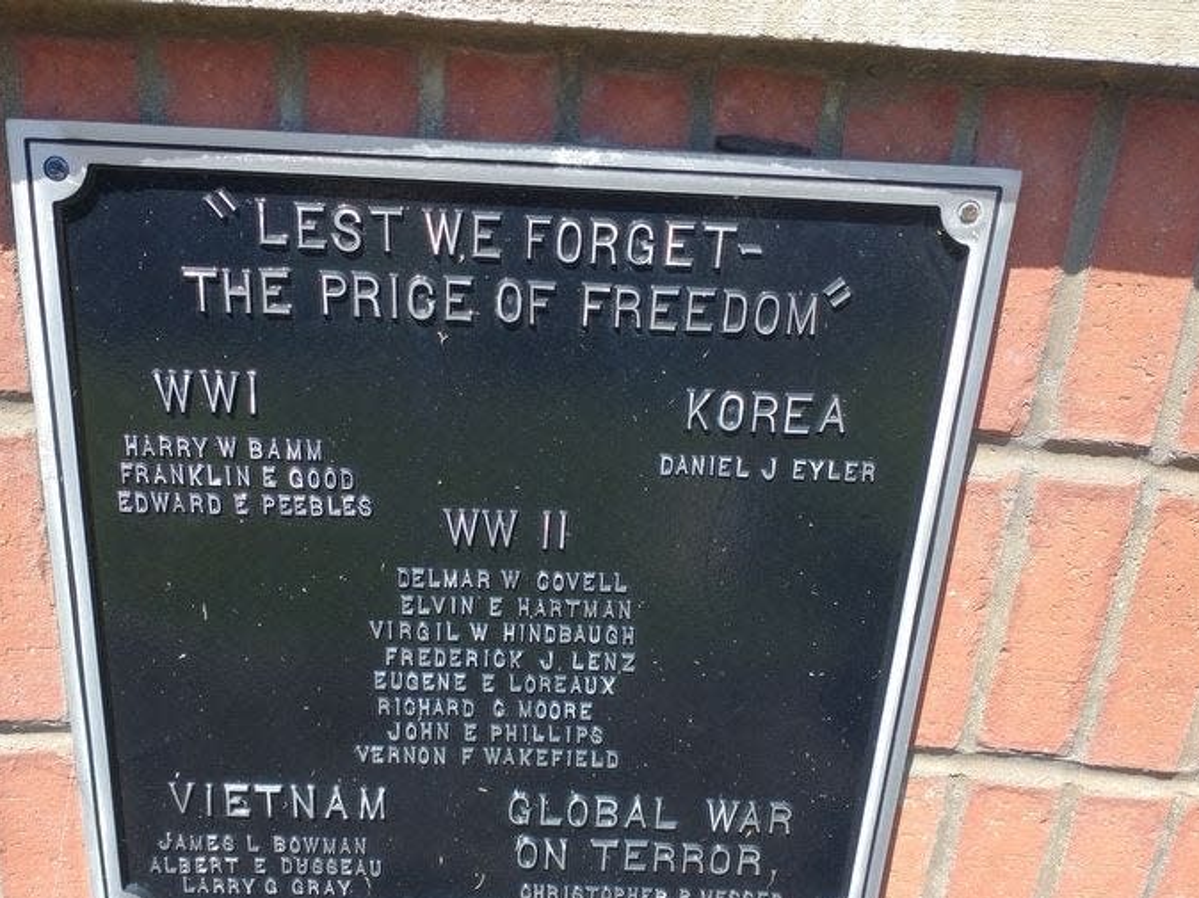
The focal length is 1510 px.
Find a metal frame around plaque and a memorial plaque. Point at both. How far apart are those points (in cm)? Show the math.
Metal frame around plaque: at (491, 164), depth ≈ 80.4 cm
Memorial plaque: at (493, 529), depth ≈ 86.4 cm
Offset in the image plane ≈ 19.4 cm
Depth offset = 86.4 − 80.4 = 6.0 cm
Total distance = √(offset in the image plane² + depth offset²) = √(19.4² + 6.0²) = 20.3 cm
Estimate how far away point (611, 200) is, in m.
0.814
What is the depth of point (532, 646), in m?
0.890
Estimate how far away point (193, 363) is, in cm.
82.9
